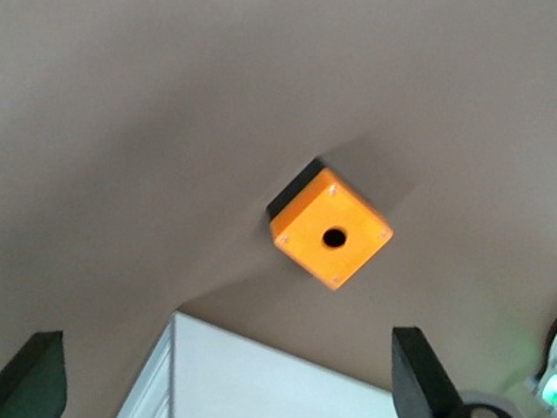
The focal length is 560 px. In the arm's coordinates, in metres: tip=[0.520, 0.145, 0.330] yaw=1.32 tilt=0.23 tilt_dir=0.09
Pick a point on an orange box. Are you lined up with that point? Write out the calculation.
Orange box: pixel (323, 224)
Going straight down, the gripper lands at: (216, 78)
Error right in the picture ≈ 0.084 m
Error up in the picture ≈ -0.114 m
Picture right, in the arm's axes = (cos(yaw), sin(yaw)) = (cos(1.32), sin(1.32)) = (0.248, 0.969)
Picture up, in the arm's axes = (-sin(yaw), cos(yaw)) = (-0.969, 0.248)
Move = error right · picture right + error up · picture up = 0.084 · (0.248, 0.969) + (-0.114) · (-0.969, 0.248) = (0.131, 0.053) m
Goal = tip + move = (0.520, 0.145) + (0.131, 0.053) = (0.651, 0.198) m
Length of the move = √(0.131² + 0.053²) = 0.141 m
Lined up (within 0.02 m)? 0.141 ≥ 0.02, so no
